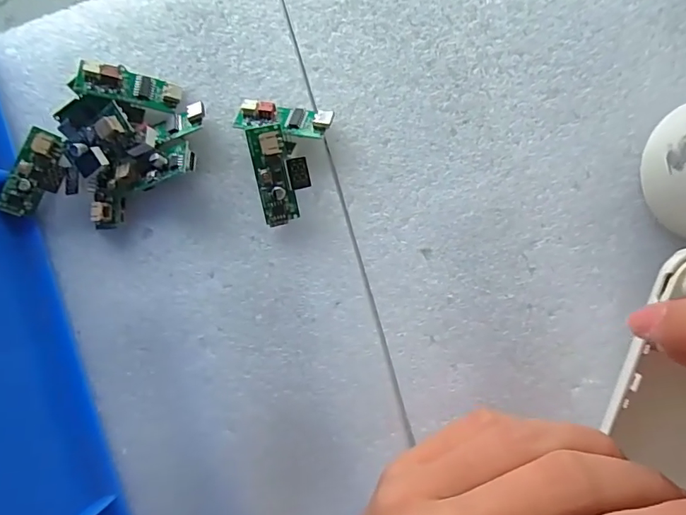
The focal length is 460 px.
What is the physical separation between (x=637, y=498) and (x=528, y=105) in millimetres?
140

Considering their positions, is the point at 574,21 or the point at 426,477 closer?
the point at 426,477

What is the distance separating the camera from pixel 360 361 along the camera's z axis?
0.189 m

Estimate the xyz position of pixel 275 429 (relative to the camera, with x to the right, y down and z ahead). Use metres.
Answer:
(-0.028, 0.072, 0.195)

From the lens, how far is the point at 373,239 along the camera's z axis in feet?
0.622

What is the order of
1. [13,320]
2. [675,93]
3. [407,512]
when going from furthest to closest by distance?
[13,320] > [675,93] > [407,512]

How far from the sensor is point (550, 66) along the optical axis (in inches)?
7.23

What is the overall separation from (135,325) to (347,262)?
0.318ft

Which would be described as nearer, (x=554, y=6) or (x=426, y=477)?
(x=426, y=477)

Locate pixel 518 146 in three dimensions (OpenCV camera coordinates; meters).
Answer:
(0.070, -0.044, 0.185)

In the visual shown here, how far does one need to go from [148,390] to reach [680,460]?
212mm

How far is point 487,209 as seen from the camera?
0.185m

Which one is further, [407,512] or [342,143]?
[342,143]

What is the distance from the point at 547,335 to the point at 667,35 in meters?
0.126

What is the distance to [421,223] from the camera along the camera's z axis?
187mm

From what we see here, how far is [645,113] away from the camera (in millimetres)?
177

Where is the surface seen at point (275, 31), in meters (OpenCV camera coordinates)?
(-0.028, -0.096, 0.198)

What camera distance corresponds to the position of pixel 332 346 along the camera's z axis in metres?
0.192

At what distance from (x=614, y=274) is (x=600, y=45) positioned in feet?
0.294

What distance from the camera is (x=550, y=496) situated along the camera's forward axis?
0.127 metres

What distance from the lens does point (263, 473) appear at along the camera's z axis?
0.643 ft

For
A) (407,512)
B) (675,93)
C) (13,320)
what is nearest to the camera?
(407,512)

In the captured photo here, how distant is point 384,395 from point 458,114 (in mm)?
117
